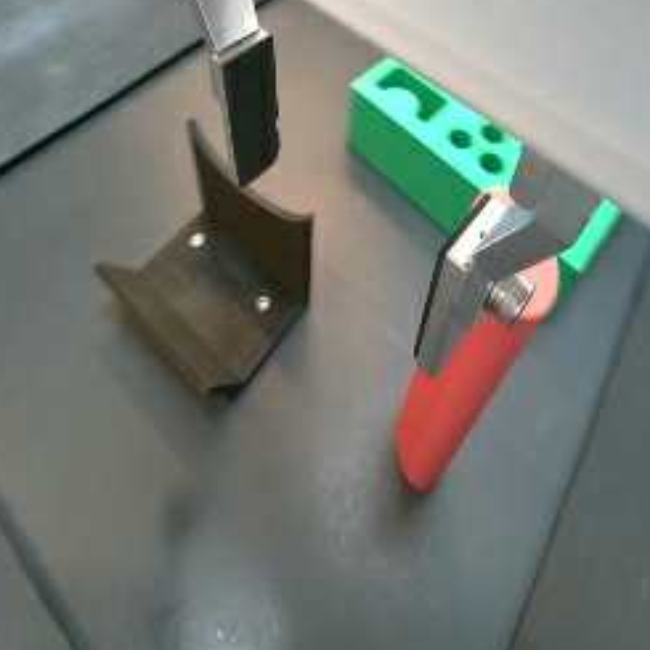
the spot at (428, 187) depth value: 373 mm
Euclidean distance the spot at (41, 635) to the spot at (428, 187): 362 mm
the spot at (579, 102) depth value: 64 mm
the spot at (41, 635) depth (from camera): 214 mm
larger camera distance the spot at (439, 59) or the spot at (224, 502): the spot at (224, 502)
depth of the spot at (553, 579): 245 mm
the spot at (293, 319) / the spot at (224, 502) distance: 113 mm
